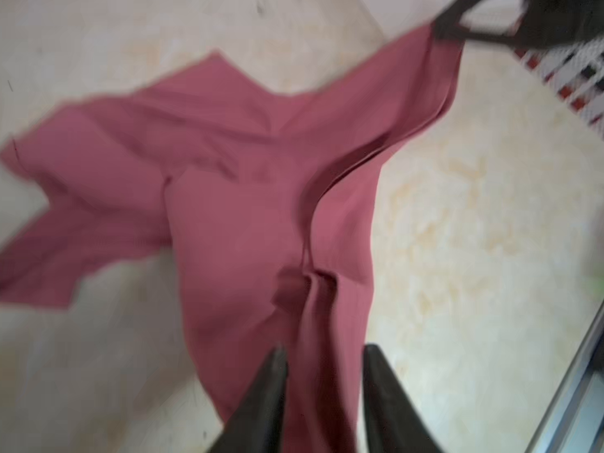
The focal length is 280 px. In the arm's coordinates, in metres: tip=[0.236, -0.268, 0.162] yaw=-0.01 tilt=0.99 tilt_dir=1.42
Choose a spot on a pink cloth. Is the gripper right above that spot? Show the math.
Pink cloth: pixel (212, 166)
Spot straight below the gripper: (282, 367)
Error right in the image ≈ -0.080 m
Error up in the image ≈ 0.161 m
Image right, in the arm's axes = (cos(yaw), sin(yaw)) = (cos(-0.01), sin(-0.01)) = (1.000, -0.010)
Image up, in the arm's axes = (-sin(yaw), cos(yaw)) = (0.010, 1.000)
Move = error right · image right + error up · image up = -0.080 · (1.000, -0.010) + 0.161 · (0.010, 1.000) = (-0.078, 0.162) m
New position = tip + move = (0.236, -0.268) + (-0.078, 0.162) = (0.158, -0.106) m
Distance to move = √((-0.078)² + 0.162²) = 0.180 m
Lined up (within 0.02 m)? 0.180 ≥ 0.02, so no
